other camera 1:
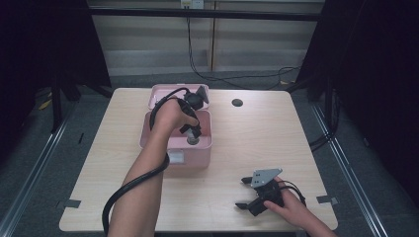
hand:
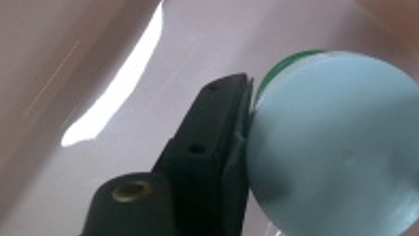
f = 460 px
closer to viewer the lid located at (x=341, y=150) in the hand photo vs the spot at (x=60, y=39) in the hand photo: The lid located at (x=341, y=150) in the hand photo.
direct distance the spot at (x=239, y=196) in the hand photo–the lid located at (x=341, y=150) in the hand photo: 22 millimetres.
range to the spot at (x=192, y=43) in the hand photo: 228 millimetres.
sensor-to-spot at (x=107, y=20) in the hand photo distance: 230 millimetres.
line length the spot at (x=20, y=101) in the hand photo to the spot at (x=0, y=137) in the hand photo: 20 millimetres.
